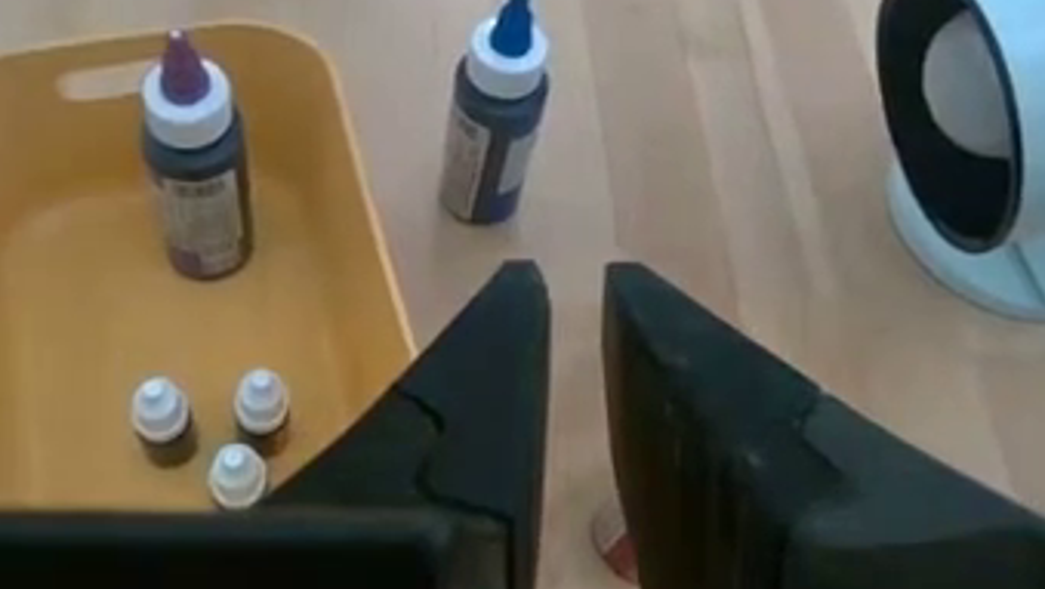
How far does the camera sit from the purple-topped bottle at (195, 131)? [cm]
around 31.9 centimetres
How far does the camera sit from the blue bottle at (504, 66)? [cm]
around 34.8 centimetres
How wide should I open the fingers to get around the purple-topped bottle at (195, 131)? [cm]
around 3.2 centimetres
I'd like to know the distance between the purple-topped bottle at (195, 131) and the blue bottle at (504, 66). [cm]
around 10.6 centimetres
